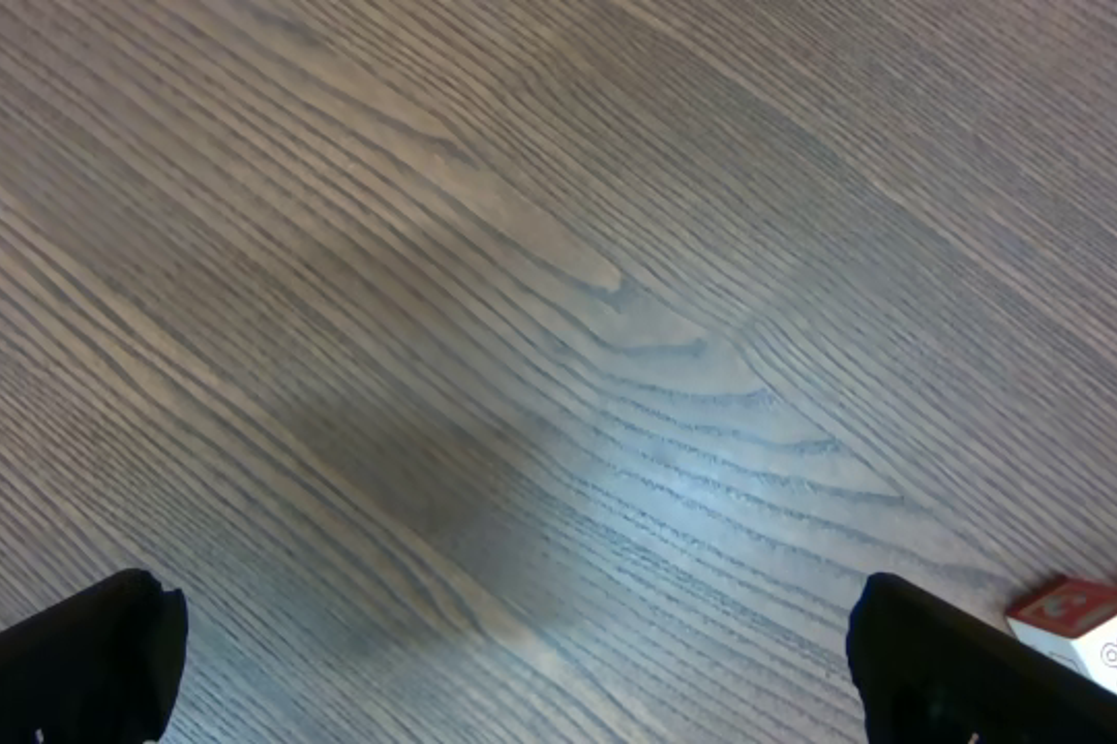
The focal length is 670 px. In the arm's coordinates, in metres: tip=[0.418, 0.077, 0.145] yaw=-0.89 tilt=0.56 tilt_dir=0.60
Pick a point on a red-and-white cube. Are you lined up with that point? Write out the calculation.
Red-and-white cube: at (1080, 621)
Where the gripper would land: (469, 506)
Gap right in the picture ≈ 0.205 m
Gap up in the picture ≈ -0.035 m
Picture right, in the arm's axes = (cos(yaw), sin(yaw)) = (cos(-0.89), sin(-0.89)) = (0.629, -0.777)
Picture up, in the arm's axes = (-sin(yaw), cos(yaw)) = (0.777, 0.629)
Move = gap right × picture right + gap up × picture up = 0.205 × (0.629, -0.777) + (-0.035) × (0.777, 0.629) = (0.102, -0.181) m
Goal = tip + move = (0.418, 0.077) + (0.102, -0.181) = (0.520, -0.104) m
Length of the move = √(0.102² + (-0.181)²) = 0.208 m
Lined up (within 0.02 m)? 0.208 ≥ 0.02, so no
